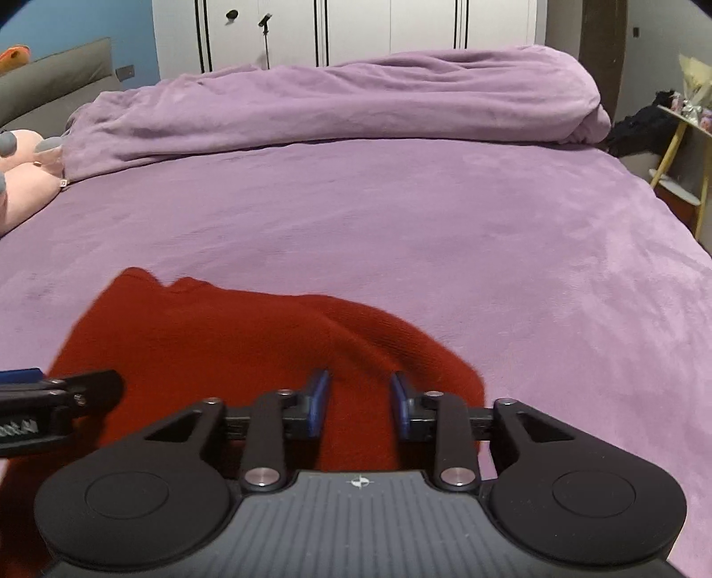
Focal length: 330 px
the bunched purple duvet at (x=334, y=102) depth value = 0.523 metres
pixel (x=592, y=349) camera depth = 0.195 metres
